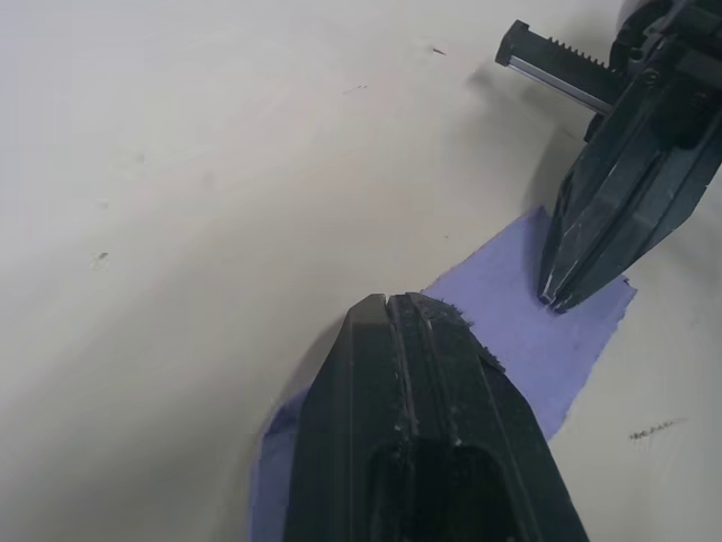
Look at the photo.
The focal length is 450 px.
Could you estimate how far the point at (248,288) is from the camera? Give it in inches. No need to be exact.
4 in
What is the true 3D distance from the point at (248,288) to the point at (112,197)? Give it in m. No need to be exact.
0.04 m
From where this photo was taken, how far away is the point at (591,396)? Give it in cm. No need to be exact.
11 cm
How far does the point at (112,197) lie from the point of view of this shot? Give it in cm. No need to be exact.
11 cm
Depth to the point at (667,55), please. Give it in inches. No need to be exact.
5 in
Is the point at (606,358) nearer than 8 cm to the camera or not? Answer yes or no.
no
